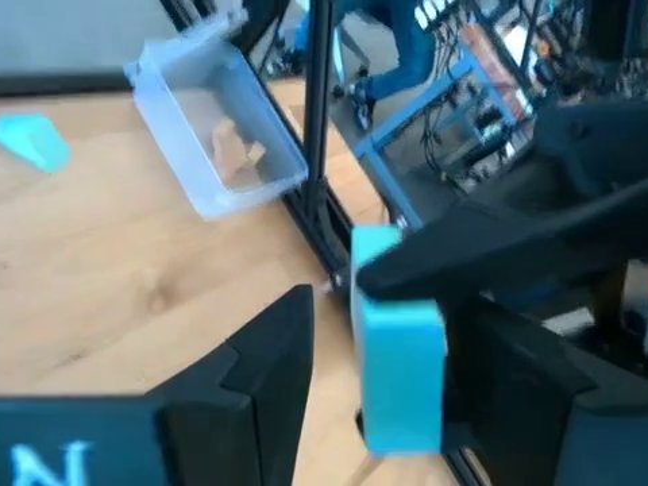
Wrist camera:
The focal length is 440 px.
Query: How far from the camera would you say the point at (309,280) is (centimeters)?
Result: 53.1 cm
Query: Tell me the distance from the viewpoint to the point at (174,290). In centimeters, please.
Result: 41.9 cm
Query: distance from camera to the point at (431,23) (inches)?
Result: 80.2 in
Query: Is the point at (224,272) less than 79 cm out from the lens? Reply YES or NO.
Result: YES
